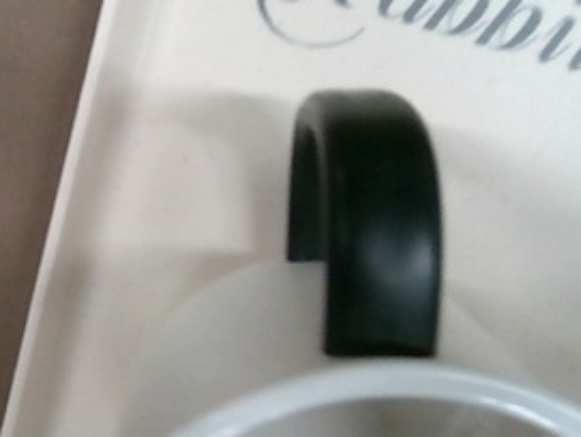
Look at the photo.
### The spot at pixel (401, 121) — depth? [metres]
Estimated at 0.127 m.

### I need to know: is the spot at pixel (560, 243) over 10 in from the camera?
No.

